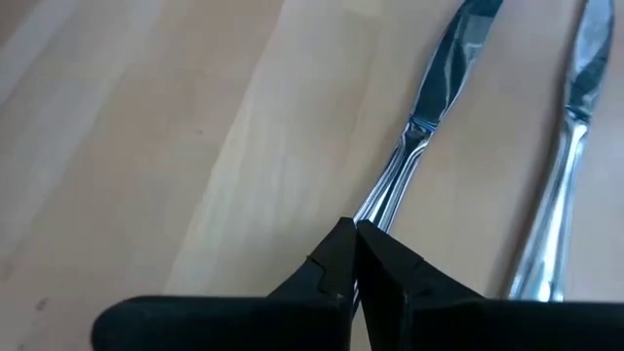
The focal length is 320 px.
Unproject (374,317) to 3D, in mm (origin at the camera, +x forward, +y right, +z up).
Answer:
(76, 15, -34)

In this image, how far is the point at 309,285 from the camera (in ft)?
0.20

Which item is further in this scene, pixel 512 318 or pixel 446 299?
pixel 446 299

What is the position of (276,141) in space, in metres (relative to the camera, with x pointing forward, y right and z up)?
(0.104, -0.013, 0.012)

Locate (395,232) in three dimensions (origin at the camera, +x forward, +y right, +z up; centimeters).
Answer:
(10.6, 2.7, -1.8)

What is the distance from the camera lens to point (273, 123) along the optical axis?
10.5cm

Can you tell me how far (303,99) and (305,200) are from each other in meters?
0.03

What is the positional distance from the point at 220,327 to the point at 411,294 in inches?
1.43

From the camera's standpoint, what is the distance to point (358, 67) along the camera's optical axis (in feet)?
0.37

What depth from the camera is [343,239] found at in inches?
3.42

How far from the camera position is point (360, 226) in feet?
0.32

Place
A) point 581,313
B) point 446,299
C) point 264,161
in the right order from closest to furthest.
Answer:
point 581,313
point 446,299
point 264,161

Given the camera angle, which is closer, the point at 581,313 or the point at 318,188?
the point at 581,313

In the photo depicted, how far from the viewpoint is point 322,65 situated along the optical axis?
11.0 cm

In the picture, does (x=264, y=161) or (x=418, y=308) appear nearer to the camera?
(x=418, y=308)

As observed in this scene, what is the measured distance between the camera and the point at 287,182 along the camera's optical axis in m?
0.10

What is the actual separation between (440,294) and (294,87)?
7.9 cm

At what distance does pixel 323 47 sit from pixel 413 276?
0.08m

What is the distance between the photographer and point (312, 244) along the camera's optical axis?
100 mm

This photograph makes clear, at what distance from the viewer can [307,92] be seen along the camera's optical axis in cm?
10.8

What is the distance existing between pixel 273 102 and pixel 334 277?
0.06 m

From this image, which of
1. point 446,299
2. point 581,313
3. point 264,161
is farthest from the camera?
point 264,161

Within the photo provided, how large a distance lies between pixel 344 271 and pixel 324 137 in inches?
1.99
